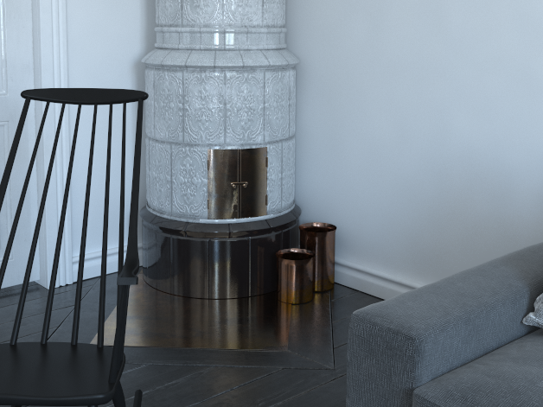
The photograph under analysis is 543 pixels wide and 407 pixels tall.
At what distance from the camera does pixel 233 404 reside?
2.52 metres

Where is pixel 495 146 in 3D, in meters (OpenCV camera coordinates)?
(0.85, -0.22, 2.90)

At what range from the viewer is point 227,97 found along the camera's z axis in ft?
10.6

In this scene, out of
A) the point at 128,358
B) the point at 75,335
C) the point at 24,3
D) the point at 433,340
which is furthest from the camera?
the point at 24,3

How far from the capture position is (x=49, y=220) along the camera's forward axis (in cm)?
346

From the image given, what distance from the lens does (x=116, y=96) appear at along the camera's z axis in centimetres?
231

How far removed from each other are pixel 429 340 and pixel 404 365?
83 millimetres

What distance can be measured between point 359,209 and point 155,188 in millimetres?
930

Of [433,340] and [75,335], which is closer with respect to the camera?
[433,340]

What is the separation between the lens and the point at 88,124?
353cm

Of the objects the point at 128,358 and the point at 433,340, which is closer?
the point at 433,340

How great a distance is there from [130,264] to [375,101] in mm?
1632

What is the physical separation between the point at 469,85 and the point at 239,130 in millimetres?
988

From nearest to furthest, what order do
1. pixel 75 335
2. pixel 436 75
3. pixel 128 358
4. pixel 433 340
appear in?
pixel 433 340 < pixel 75 335 < pixel 128 358 < pixel 436 75

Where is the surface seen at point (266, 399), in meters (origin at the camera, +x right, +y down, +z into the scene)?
(-0.01, 0.63, 2.55)

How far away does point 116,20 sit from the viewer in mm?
3516

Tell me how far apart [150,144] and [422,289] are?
1726 millimetres

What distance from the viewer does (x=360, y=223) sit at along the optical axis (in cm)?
349

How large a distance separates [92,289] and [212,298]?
0.57 metres

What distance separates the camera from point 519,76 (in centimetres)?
277

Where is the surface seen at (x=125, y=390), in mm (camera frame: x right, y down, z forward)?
(-481, 611, 2608)

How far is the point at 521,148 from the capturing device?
2813mm

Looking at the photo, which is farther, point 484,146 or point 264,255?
point 264,255
